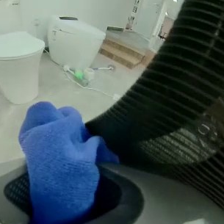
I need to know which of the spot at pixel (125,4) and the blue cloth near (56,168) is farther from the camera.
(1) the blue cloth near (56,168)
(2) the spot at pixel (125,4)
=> (2)
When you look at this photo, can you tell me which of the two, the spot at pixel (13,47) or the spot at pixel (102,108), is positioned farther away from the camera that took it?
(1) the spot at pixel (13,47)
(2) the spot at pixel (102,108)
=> (2)
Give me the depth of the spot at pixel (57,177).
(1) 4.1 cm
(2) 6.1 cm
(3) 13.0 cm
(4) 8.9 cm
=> (2)
